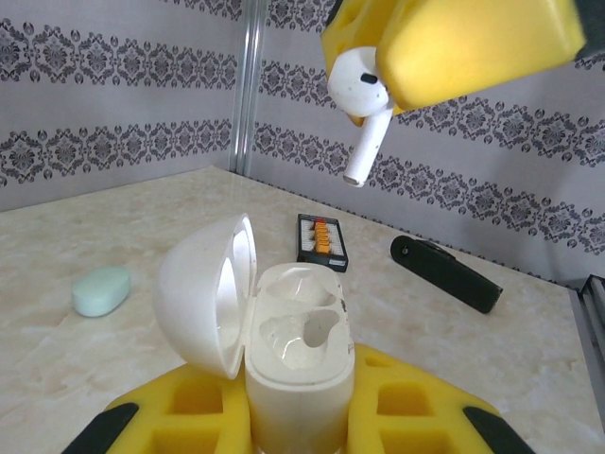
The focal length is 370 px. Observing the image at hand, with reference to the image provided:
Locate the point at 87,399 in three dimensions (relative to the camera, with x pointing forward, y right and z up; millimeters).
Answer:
(267, -152, -123)

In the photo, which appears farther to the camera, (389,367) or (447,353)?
(447,353)

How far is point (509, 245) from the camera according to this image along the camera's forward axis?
660 mm

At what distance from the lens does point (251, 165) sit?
0.898m

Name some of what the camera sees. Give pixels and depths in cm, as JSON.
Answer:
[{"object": "white charging case", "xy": [301, 350], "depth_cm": 7.1}, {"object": "mint case", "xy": [101, 290], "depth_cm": 34.4}, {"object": "black bar", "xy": [444, 272], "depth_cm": 49.1}]

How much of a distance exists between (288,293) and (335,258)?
404 millimetres

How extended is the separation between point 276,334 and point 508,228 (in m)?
0.695

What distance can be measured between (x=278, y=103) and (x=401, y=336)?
59.5 cm

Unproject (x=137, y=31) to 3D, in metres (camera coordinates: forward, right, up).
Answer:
(0.585, -0.252, 0.315)

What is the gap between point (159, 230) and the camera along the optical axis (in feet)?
1.708

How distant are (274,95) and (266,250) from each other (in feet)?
1.437

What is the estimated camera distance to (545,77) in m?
0.568

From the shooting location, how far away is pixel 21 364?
285 mm

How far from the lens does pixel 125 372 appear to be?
294 mm

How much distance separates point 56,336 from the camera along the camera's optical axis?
12.44 inches

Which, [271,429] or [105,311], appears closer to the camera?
[271,429]

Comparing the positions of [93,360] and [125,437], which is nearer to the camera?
[125,437]

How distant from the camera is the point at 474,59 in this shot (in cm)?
7.6
